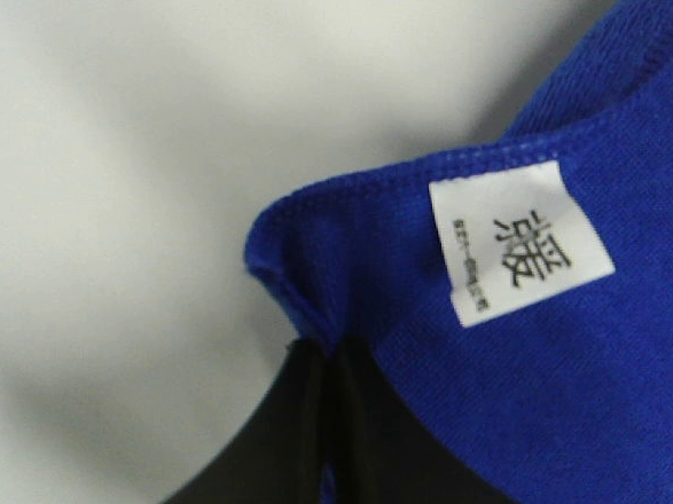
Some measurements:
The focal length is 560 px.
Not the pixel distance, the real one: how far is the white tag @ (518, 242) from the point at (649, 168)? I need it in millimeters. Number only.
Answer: 41
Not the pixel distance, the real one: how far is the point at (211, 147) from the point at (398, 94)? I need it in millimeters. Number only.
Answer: 57
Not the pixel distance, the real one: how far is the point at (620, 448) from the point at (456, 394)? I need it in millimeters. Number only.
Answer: 46
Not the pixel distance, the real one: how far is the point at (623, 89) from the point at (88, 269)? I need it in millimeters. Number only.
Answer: 153
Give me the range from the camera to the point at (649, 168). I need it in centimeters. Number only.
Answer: 15.4
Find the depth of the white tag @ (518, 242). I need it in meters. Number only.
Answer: 0.152
